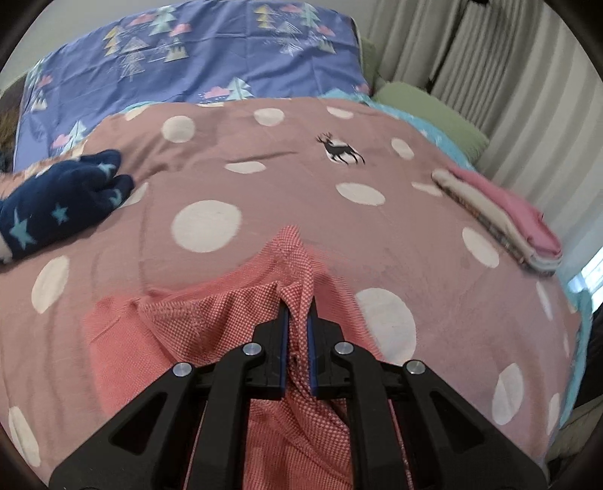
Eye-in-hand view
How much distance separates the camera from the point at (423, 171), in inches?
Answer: 18.8 in
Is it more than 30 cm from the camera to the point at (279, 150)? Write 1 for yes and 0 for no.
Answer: 1
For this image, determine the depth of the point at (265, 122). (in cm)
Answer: 44.6 cm
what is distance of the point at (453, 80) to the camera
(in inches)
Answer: 26.0 in
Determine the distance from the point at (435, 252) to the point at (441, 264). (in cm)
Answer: 1.6 cm
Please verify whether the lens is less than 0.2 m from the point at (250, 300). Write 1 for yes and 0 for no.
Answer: 1
